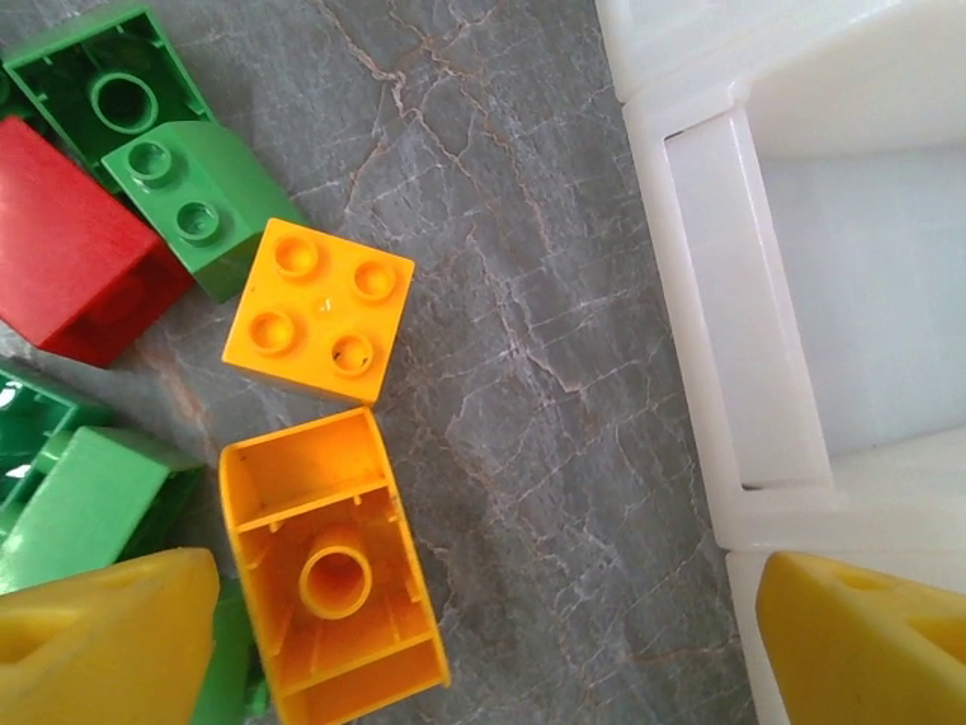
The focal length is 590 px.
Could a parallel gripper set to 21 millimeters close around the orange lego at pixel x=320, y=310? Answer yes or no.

No

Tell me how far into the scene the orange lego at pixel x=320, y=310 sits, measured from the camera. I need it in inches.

Around 4.7 inches

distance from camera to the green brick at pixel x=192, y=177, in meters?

Around 0.128 meters

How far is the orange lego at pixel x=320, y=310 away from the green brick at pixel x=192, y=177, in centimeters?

Around 4.3 centimeters

